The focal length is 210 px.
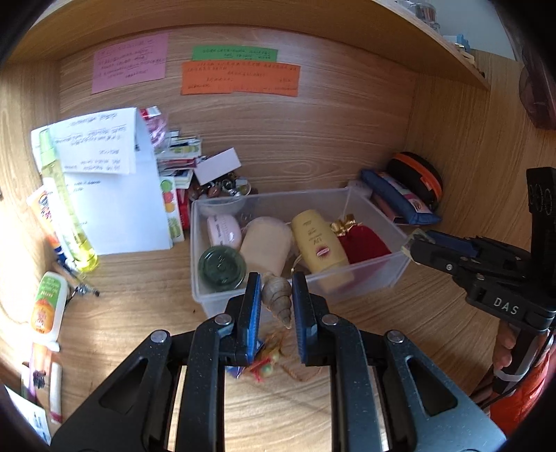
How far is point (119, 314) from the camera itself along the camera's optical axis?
0.630 feet

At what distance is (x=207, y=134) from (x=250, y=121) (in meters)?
0.080

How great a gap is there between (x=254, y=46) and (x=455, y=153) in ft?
1.483

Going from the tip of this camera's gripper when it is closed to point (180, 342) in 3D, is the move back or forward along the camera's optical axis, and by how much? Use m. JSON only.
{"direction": "back", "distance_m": 0.062}

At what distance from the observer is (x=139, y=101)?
0.852ft

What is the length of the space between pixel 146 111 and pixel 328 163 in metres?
0.378

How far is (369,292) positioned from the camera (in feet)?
0.862

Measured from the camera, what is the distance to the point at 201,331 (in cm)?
6.9

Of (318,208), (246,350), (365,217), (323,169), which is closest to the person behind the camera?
(246,350)

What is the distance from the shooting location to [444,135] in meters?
0.341

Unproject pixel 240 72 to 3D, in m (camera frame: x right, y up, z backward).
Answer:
(-0.065, 0.260, -0.292)

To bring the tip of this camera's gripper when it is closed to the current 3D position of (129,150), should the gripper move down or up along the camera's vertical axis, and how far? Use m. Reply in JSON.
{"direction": "up", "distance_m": 0.108}

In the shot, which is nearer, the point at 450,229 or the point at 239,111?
the point at 239,111

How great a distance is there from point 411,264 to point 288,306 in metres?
0.301

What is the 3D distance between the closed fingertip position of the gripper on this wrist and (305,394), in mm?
131

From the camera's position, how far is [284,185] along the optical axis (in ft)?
1.481

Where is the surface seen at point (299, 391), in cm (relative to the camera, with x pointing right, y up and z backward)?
(2.0, -15.8, -15.8)

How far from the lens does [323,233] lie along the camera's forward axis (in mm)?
251

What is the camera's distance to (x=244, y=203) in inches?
11.76

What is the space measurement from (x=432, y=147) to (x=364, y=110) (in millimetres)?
189

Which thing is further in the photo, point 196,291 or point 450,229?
point 450,229

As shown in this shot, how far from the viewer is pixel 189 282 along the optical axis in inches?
10.01

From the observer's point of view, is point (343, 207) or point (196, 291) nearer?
point (196, 291)

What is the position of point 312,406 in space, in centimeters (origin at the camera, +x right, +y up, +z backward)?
(3.2, -16.9, -14.4)

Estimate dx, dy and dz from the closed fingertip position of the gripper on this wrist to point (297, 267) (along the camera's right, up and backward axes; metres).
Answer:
(0.026, -0.019, -0.143)

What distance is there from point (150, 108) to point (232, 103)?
0.469 feet

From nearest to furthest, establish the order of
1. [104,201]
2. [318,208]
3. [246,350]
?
[246,350], [104,201], [318,208]
